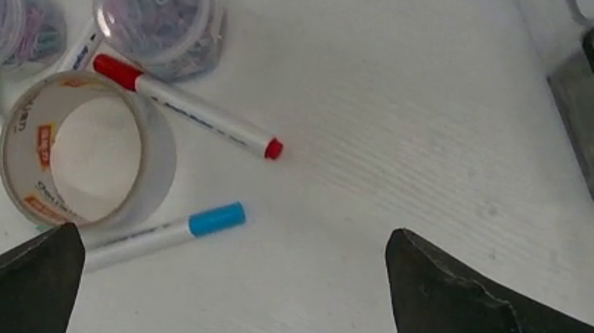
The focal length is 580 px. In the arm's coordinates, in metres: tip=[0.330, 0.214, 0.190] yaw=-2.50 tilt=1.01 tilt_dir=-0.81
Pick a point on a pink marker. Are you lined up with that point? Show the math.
Pink marker: at (258, 140)
Going straight down, the gripper lands at: (305, 242)
Offset right in the picture ≈ -0.024 m
Offset up in the picture ≈ 0.055 m
Picture right, in the arm's axes = (cos(yaw), sin(yaw)) = (cos(-2.50), sin(-2.50)) = (-0.801, -0.598)
Picture up, in the arm's axes = (-sin(yaw), cos(yaw)) = (0.598, -0.801)
Move = offset right × picture right + offset up × picture up = -0.024 × (-0.801, -0.598) + 0.055 × (0.598, -0.801) = (0.052, -0.030) m
New position = tip + move = (0.330, 0.214) + (0.052, -0.030) = (0.382, 0.184) m
Length of the move = √(0.052² + (-0.030)²) = 0.060 m
Lined up (within 0.02 m)? 0.060 ≥ 0.02, so no
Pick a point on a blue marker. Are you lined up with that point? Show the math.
Blue marker: at (216, 220)
Going straight down, the gripper lands at: (305, 242)
Offset right in the picture ≈ -0.048 m
Offset up in the picture ≈ 0.012 m
Picture right, in the arm's axes = (cos(yaw), sin(yaw)) = (cos(-2.50), sin(-2.50)) = (-0.801, -0.598)
Picture up, in the arm's axes = (-sin(yaw), cos(yaw)) = (0.598, -0.801)
Move = offset right × picture right + offset up × picture up = -0.048 × (-0.801, -0.598) + 0.012 × (0.598, -0.801) = (0.046, 0.019) m
New position = tip + move = (0.330, 0.214) + (0.046, 0.019) = (0.376, 0.233) m
Length of the move = √(0.046² + 0.019²) = 0.050 m
Lined up (within 0.02 m)? 0.050 ≥ 0.02, so no
